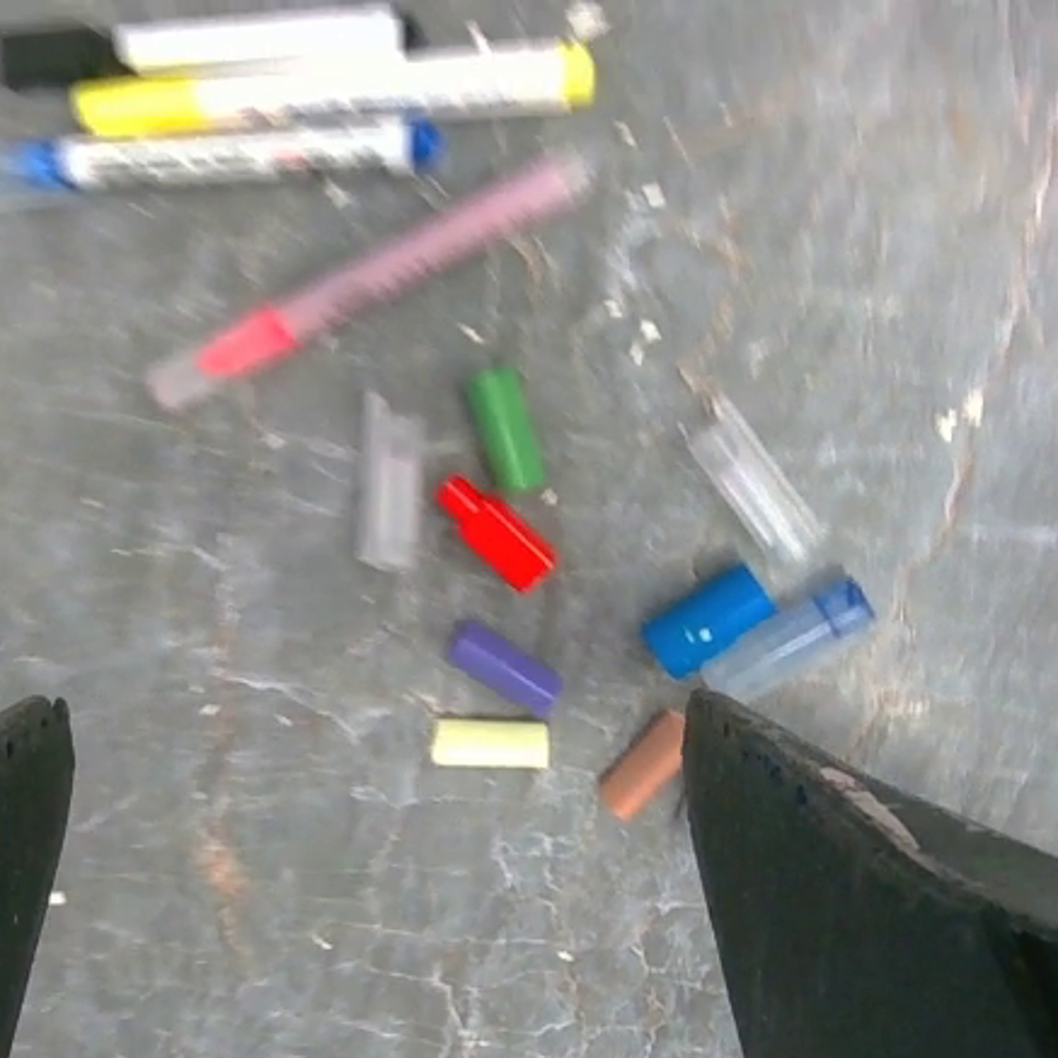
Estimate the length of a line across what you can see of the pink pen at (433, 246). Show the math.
True span: about 12.1 cm
Edges: (153, 396), (589, 164)
Span in pixels = sqrt((589 - 153)^2 + (396 - 164)^2) = 494 px
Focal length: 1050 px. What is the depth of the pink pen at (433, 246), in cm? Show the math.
Distance = focal length * true span / span in pixels = 1050 * 12.1 / 494 = 25.7 cm
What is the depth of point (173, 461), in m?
0.28
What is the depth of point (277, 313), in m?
0.26
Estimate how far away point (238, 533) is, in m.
0.28
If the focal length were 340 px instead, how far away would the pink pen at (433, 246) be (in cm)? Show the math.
Distance = focal length * true span / span in pixels = 340 * 12.1 / 494 = 8.3 cm
